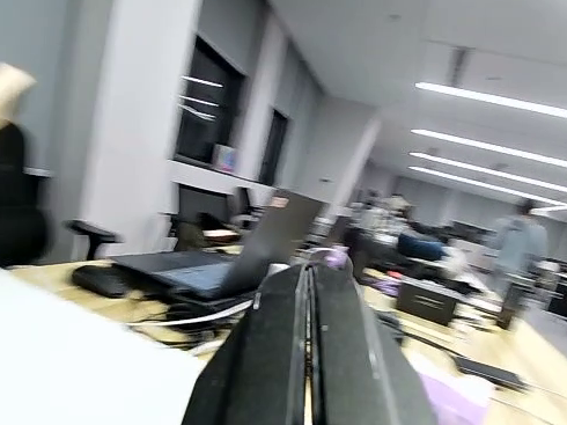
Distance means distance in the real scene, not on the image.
The estimated distance from the spot at (417, 324) to the spot at (303, 268) is 97.1 cm.
The distance of the spot at (72, 305) from the spot at (86, 391) is about 21.3 cm.
In this photo, of the spot at (86, 391) and the spot at (473, 328), the more distant one is the spot at (473, 328).
Measured from the camera, the spot at (521, 385) is 68.0 cm away.
Taking depth into account, the spot at (473, 328) and the spot at (521, 385) are 40.4 cm apart.
The distance between the camera and the spot at (72, 305) comes out to 53.6 cm.
The spot at (417, 324) sits deeper in the scene than the spot at (303, 268), by 84.5 cm.
